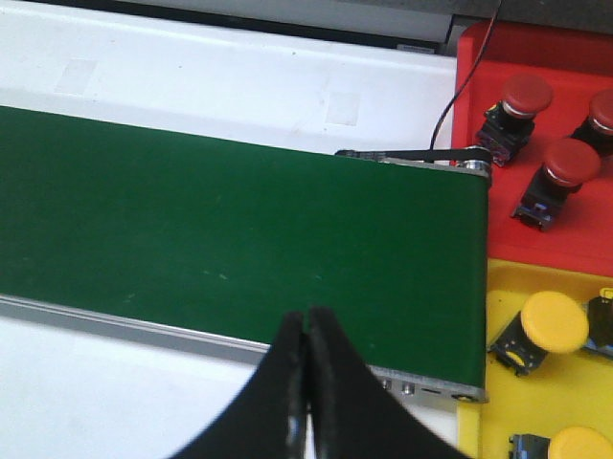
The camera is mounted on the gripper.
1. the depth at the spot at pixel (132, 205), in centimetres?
33.8 centimetres
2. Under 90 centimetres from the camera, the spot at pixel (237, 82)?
Yes
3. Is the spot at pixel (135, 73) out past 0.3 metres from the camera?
Yes
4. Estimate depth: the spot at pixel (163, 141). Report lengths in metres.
0.362 metres
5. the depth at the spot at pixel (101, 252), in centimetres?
32.1 centimetres
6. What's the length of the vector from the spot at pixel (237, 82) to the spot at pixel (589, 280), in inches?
14.1 inches
